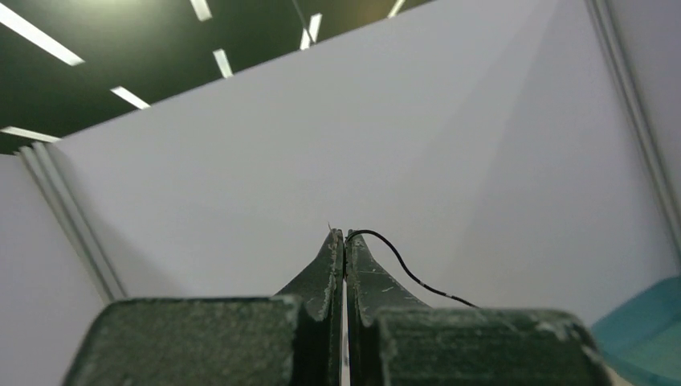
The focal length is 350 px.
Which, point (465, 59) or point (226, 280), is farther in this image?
point (465, 59)

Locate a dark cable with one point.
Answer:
(409, 274)

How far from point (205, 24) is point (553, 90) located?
252.5 centimetres

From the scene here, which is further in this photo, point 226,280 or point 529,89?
point 529,89

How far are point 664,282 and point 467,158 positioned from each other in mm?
634

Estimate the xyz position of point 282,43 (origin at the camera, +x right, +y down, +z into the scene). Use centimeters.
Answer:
(-49.2, -115.3, 266.1)

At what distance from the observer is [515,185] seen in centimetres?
79.3

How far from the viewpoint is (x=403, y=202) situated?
0.749 metres

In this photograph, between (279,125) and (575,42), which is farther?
(575,42)

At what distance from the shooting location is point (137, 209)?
66.2cm

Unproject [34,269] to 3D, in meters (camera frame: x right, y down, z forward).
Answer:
(-0.522, 0.129, 0.576)

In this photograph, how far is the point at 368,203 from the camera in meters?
0.736

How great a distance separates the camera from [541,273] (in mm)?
812

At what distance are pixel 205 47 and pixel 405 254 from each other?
2.471 m

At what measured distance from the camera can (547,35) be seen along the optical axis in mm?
795

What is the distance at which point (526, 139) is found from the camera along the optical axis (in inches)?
31.31

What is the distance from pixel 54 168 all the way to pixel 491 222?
2.905ft

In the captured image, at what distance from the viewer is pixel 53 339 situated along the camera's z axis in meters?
0.033
